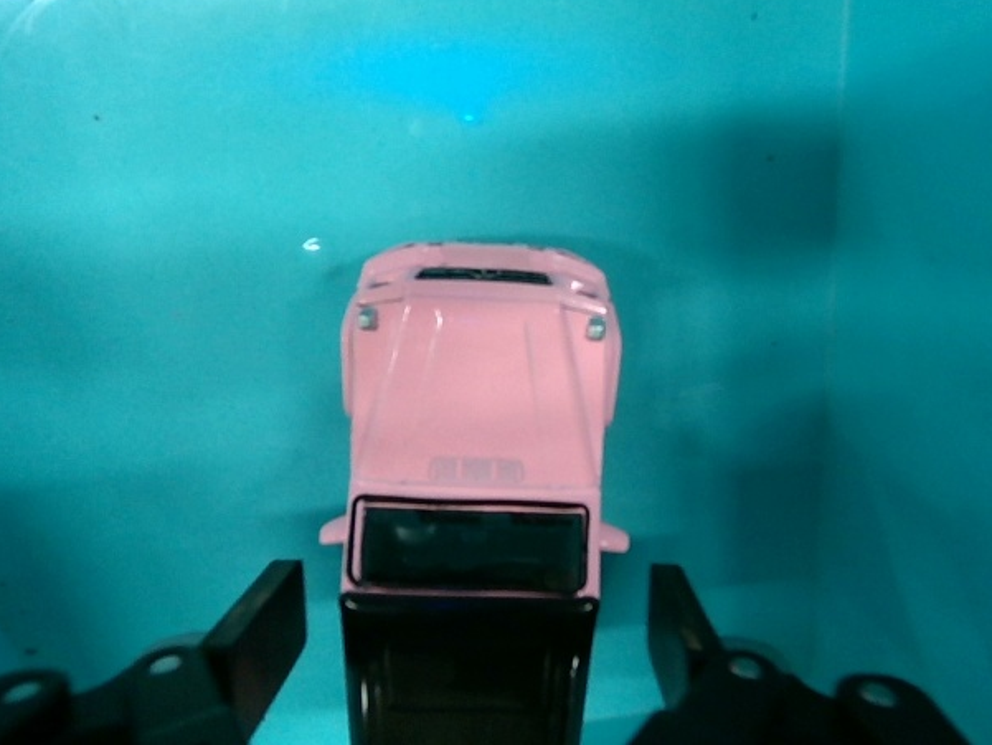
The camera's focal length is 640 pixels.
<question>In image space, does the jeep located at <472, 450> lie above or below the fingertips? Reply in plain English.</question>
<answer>In the picture, the jeep located at <472, 450> is above the fingertips.</answer>
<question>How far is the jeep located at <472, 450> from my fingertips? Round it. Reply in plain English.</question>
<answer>The jeep located at <472, 450> lies roughly 0.07 m from the fingertips.</answer>
